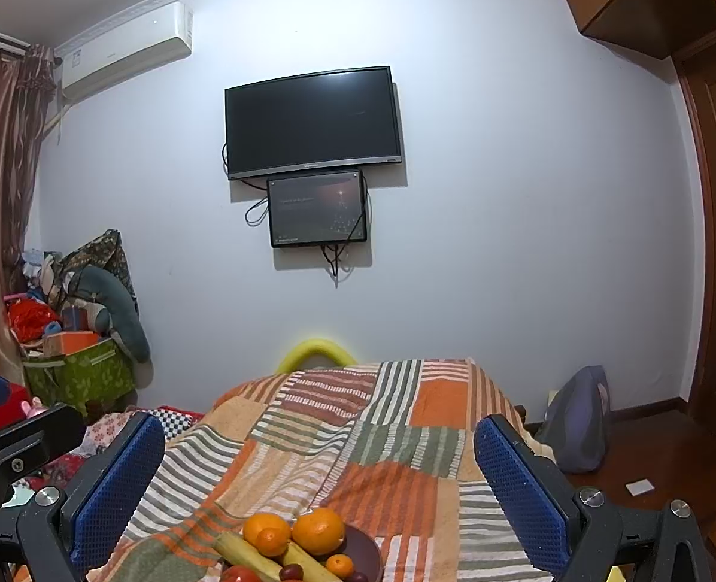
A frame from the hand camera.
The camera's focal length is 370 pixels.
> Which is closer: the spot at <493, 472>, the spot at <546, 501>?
the spot at <546, 501>
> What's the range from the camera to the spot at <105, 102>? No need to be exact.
1.5 metres
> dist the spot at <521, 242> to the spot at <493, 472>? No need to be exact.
1.6 metres
